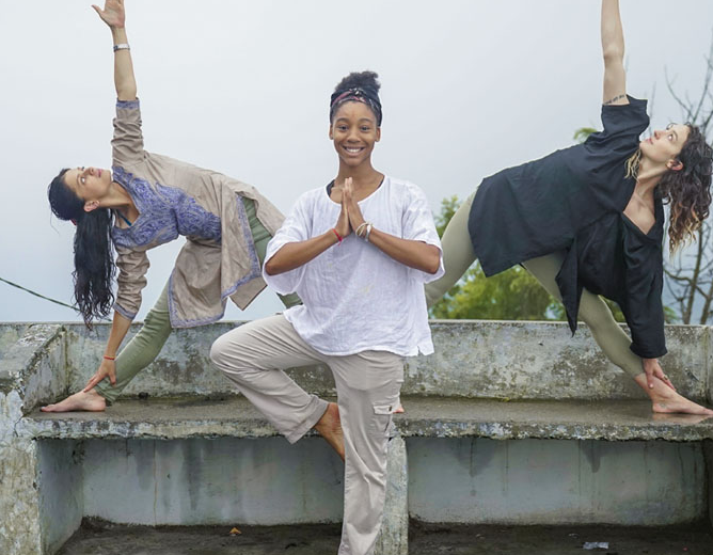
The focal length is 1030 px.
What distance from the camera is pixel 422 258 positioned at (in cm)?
369

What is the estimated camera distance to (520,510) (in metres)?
5.24

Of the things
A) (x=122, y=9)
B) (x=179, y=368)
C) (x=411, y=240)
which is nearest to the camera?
(x=411, y=240)

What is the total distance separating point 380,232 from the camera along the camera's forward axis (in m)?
3.65

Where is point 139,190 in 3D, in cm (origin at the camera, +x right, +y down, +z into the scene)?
(-97, -39, 462)

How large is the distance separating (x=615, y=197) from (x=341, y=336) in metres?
1.50

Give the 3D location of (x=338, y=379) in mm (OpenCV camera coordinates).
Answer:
(-66, 385, 3905)

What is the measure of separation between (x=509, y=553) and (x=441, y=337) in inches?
47.2

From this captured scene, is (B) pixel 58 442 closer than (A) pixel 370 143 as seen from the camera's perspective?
No

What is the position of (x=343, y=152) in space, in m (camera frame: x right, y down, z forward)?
(-0.05, -0.47, 3.85)

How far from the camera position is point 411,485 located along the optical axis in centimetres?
524

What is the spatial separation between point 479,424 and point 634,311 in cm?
87

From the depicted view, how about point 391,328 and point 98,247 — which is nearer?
point 391,328

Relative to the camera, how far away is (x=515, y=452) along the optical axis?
5.22 meters

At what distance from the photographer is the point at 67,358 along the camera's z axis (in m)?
5.45

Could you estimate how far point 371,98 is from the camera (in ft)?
12.8

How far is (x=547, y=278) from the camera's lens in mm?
4783

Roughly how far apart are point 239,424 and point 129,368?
0.77 m

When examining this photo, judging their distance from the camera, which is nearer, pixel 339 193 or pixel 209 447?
pixel 339 193

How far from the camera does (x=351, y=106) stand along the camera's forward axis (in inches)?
152

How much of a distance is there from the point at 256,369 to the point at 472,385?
1679mm

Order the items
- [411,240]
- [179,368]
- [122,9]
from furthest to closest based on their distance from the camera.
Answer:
[179,368] → [122,9] → [411,240]

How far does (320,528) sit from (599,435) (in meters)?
1.52
